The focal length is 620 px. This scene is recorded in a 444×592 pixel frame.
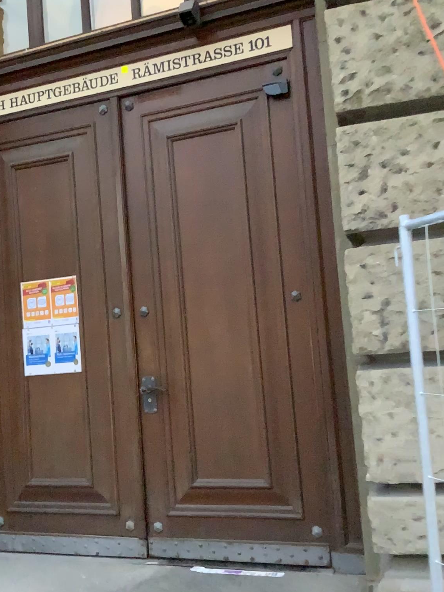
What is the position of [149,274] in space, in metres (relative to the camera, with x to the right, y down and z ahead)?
(-0.43, -0.13, 3.73)

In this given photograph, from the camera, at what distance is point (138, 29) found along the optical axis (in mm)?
3721

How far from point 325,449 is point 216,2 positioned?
101 inches

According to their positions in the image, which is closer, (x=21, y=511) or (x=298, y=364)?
(x=298, y=364)

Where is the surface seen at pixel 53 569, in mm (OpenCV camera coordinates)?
(-961, 1560, 3563)

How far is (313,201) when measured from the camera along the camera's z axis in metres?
3.38

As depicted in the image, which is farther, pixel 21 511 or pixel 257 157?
pixel 21 511

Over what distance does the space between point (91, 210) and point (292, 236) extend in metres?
1.31

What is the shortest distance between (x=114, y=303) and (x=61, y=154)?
40.7 inches

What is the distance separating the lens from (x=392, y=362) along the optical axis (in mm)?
2458

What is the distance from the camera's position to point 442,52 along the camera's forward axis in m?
2.47

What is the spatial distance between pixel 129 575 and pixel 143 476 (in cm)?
55

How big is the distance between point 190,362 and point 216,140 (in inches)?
51.2

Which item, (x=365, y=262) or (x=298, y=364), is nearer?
(x=365, y=262)

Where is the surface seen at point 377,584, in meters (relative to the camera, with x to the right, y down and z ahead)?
(0.62, 1.14, 2.47)

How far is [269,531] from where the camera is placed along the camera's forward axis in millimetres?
3427

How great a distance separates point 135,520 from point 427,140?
2.67 metres

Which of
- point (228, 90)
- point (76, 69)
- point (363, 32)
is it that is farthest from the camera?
point (76, 69)

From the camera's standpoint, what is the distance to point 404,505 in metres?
2.44

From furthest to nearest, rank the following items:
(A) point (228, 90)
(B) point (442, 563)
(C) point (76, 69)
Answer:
(C) point (76, 69) → (A) point (228, 90) → (B) point (442, 563)

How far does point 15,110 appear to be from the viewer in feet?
13.5

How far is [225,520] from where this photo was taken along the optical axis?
3521 mm

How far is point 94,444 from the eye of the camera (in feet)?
12.5
